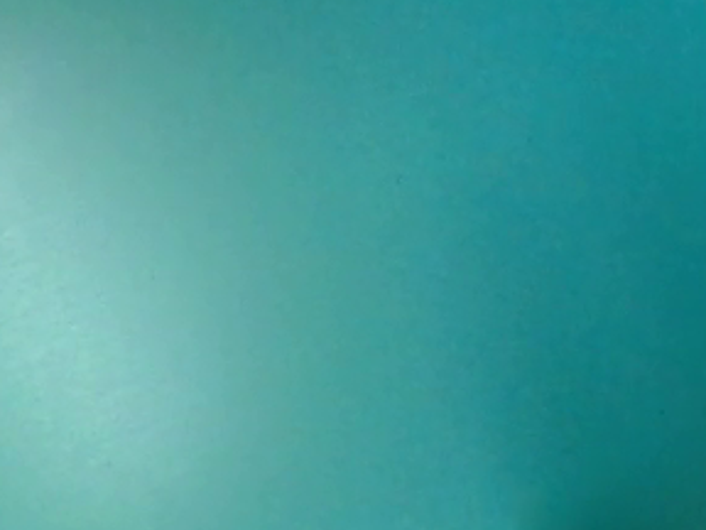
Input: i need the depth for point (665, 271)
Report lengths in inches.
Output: Maybe 3.7 in.
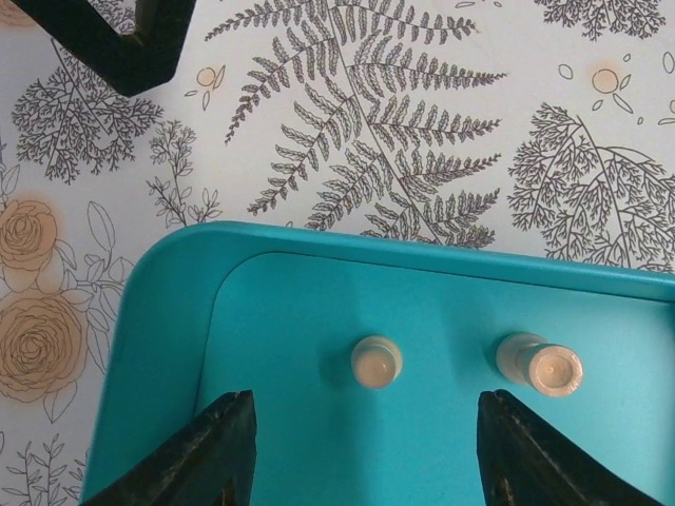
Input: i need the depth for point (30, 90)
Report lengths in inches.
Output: Maybe 7.2 in.
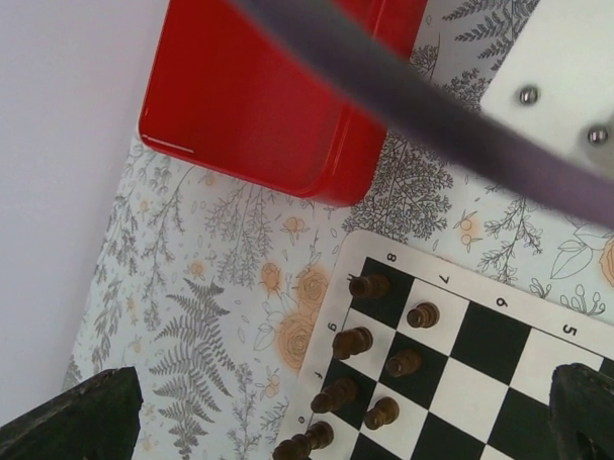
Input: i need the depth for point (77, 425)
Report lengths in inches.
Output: Maybe 3.0 in.
